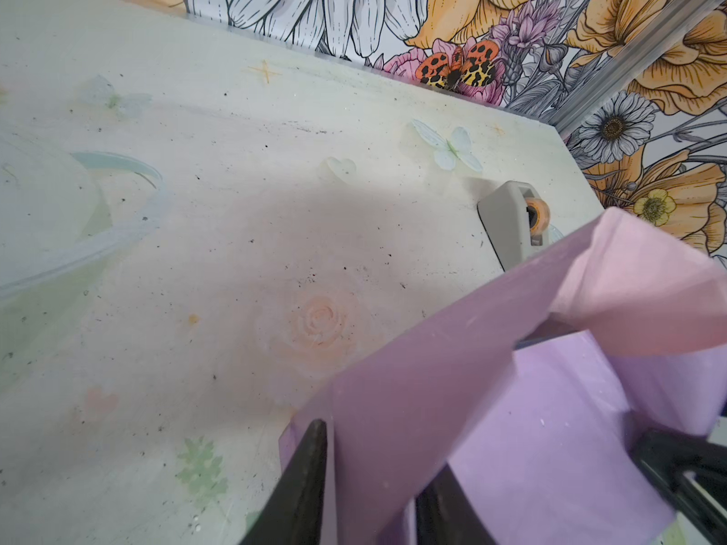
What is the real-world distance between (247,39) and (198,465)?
1.295ft

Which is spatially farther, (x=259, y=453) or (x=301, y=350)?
(x=301, y=350)

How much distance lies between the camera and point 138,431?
175 mm

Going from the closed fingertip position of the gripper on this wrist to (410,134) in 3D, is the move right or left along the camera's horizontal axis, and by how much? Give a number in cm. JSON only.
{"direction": "right", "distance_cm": 6.2}

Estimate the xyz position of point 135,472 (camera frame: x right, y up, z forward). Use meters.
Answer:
(-0.121, -0.099, 0.168)

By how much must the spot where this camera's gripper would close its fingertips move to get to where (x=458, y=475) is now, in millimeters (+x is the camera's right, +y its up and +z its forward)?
(48, -49, 63)

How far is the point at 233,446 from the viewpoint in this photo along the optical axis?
18.9 cm

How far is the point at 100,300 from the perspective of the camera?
0.192 m

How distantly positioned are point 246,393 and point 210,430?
0.086 ft

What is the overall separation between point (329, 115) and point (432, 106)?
7.32 inches

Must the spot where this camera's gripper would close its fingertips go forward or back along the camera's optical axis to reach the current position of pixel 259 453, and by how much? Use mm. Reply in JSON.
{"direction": "forward", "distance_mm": 97}

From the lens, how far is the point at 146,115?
0.257 m

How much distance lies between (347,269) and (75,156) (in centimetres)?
21.3

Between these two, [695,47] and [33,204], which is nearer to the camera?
[33,204]

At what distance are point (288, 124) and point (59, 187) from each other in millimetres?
192

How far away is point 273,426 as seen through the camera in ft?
0.660

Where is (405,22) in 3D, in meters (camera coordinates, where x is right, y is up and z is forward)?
(0.058, 0.325, 0.414)

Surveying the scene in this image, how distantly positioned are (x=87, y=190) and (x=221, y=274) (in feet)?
0.340

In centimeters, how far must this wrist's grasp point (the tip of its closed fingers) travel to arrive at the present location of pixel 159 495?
14.4

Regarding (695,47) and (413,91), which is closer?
(413,91)

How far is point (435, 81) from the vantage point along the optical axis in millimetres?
509

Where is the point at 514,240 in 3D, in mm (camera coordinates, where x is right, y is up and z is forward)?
(173, 36, 347)

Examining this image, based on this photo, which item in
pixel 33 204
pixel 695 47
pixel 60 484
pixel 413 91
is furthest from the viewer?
pixel 695 47

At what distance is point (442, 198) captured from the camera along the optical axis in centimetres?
37.2

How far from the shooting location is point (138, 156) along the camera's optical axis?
24.0 cm

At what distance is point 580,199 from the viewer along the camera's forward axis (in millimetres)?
524

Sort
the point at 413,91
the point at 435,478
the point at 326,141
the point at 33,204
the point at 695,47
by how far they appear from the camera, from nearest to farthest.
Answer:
the point at 435,478
the point at 33,204
the point at 326,141
the point at 413,91
the point at 695,47
